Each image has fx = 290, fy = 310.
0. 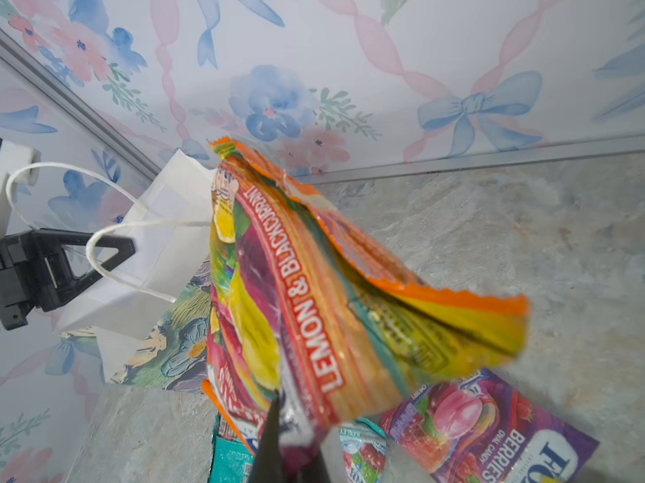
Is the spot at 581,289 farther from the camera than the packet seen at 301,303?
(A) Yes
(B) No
A
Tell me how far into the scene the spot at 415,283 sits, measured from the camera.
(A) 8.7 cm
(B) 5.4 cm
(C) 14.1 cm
A
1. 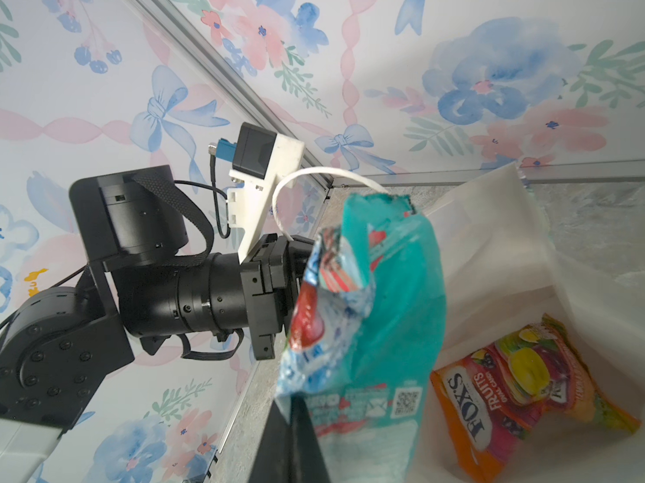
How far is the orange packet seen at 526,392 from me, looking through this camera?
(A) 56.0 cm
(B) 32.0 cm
B
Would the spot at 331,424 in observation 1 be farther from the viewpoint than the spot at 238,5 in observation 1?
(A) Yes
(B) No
B
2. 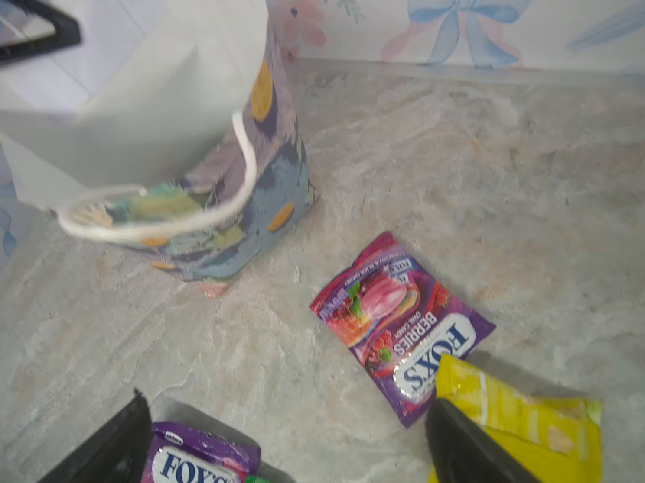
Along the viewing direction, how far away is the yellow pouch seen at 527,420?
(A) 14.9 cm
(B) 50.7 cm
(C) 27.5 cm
C
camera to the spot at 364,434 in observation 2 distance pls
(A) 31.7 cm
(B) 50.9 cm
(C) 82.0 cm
A
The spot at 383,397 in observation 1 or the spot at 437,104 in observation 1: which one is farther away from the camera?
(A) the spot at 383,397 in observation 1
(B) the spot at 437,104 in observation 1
B
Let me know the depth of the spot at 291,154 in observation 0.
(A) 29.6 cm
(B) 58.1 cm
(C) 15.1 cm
B
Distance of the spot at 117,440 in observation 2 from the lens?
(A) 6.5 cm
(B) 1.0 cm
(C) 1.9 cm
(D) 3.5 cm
A
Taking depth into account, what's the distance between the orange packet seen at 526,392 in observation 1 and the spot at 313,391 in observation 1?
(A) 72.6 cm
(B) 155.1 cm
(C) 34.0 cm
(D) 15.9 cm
C
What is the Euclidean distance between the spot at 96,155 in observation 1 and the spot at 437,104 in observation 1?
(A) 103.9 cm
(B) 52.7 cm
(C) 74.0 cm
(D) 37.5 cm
B
